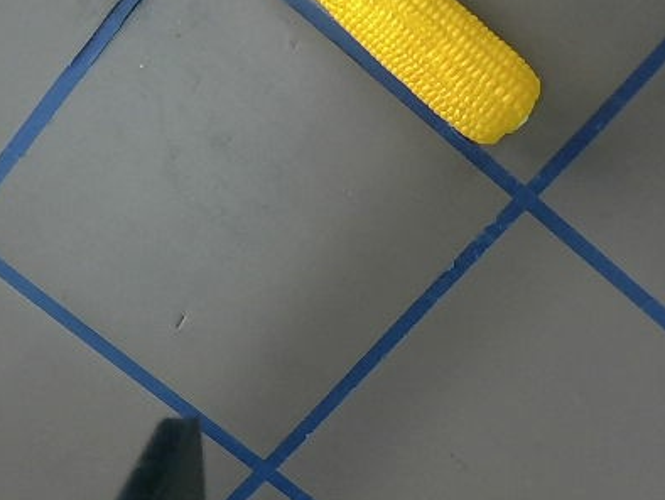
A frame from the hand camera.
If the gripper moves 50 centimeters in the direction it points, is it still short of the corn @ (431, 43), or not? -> no
